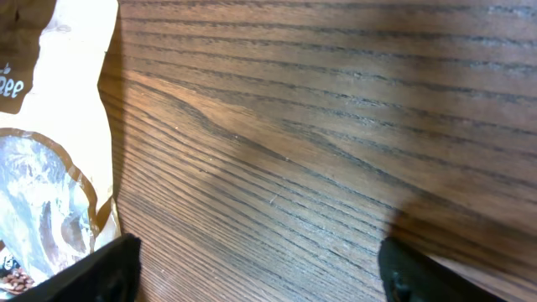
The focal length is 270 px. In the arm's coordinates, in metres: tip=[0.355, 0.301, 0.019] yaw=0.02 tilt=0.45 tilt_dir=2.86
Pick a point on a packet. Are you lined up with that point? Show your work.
Packet: pixel (56, 32)
Going straight down, the gripper lands at: (290, 215)
Error right in the image ≈ -0.125 m
Error up in the image ≈ 0.077 m
Image right, in the arm's axes = (cos(yaw), sin(yaw)) = (cos(0.02), sin(0.02)) = (1.000, 0.020)
Image up, in the arm's axes = (-sin(yaw), cos(yaw)) = (-0.020, 1.000)
Move = error right × image right + error up × image up = -0.125 × (1.000, 0.020) + 0.077 × (-0.020, 1.000) = (-0.127, 0.074) m
Goal = tip + move = (0.355, 0.301) + (-0.127, 0.074) = (0.228, 0.375) m
Length of the move = √((-0.127)² + 0.074²) = 0.147 m
Lined up (within 0.02 m)? 0.147 ≥ 0.02, so no
